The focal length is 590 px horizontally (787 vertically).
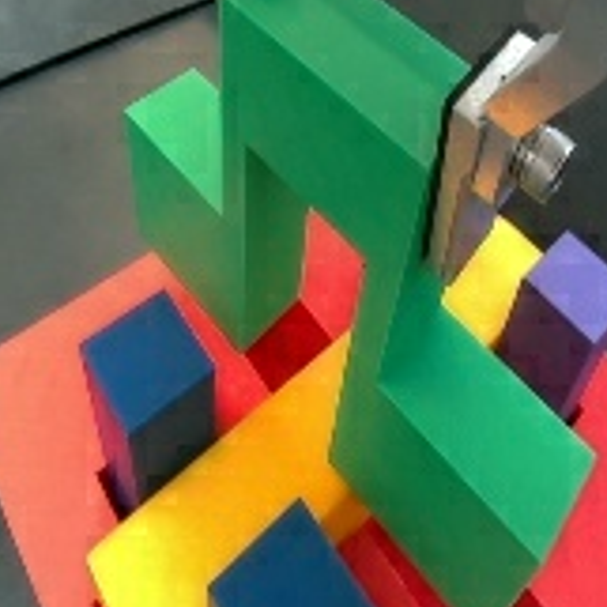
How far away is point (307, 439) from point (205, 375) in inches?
1.66

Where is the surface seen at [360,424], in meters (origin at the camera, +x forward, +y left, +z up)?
(0.164, -0.016, -0.025)

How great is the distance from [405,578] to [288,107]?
0.570 feet

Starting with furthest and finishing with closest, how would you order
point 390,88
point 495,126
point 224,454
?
point 224,454 → point 390,88 → point 495,126

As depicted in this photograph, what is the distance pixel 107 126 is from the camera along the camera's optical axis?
1.323ft

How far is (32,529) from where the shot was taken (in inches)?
8.16

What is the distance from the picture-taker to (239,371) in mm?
246

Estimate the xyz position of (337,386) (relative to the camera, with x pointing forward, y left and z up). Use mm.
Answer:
(212, -12, -22)

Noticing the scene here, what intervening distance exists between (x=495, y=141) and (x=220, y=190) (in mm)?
99

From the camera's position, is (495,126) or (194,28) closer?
(495,126)

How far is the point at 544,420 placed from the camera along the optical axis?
15.0 centimetres

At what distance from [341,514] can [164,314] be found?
0.08m

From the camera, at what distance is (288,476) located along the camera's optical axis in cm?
19.3

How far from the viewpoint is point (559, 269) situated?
212 mm

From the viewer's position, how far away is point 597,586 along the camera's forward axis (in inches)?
8.31

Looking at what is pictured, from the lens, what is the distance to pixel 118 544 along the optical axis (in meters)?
0.18

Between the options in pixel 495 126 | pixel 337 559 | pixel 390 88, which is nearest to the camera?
pixel 495 126

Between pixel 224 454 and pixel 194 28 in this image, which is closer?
pixel 224 454

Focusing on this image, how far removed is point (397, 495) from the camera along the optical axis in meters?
0.16

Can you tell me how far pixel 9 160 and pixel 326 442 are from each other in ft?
0.94

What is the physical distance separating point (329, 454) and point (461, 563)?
0.160ft

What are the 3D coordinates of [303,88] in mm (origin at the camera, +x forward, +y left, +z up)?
(125, 0, 35)
